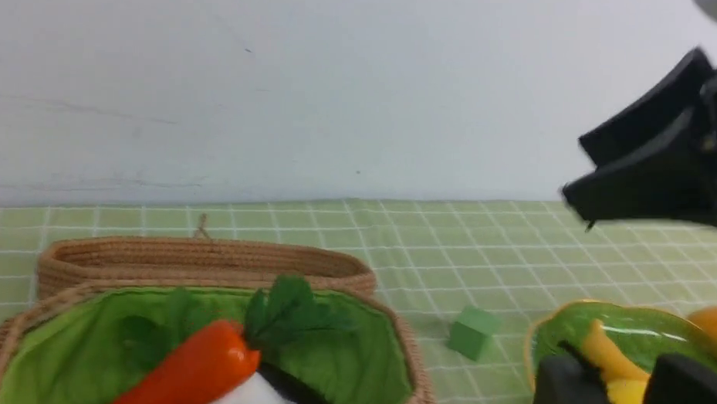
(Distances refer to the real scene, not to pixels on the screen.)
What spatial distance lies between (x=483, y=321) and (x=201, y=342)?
31.1 centimetres

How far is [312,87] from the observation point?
0.780 m

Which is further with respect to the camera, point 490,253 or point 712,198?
point 490,253

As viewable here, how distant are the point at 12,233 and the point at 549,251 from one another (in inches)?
23.84

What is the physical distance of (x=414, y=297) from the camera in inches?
28.42

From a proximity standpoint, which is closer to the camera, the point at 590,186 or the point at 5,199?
the point at 590,186

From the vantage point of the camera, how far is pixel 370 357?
1.542 feet

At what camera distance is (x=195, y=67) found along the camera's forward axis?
0.721 meters

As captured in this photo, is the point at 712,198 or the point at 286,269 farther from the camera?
the point at 286,269

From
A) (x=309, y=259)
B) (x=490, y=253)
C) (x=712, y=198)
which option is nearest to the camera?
(x=712, y=198)

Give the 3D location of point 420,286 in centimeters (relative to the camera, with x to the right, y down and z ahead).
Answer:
(6.6, 9.1, 74.2)

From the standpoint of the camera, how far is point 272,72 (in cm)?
75.4

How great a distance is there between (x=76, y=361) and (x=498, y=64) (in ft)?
1.921

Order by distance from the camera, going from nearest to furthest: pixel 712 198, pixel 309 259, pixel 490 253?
pixel 712 198 < pixel 309 259 < pixel 490 253

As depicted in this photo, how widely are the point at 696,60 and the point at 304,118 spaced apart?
1.732ft

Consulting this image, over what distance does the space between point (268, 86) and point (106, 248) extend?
9.79 inches

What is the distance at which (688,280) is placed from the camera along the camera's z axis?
87.5 cm

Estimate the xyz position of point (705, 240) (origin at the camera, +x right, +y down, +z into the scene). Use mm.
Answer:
(484, 54, 984)

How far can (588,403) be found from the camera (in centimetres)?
9.4

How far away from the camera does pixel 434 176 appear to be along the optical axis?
2.969ft

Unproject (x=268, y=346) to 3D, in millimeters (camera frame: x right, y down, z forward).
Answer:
(-66, 106, 506)

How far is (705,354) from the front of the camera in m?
0.666

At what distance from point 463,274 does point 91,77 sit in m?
0.441
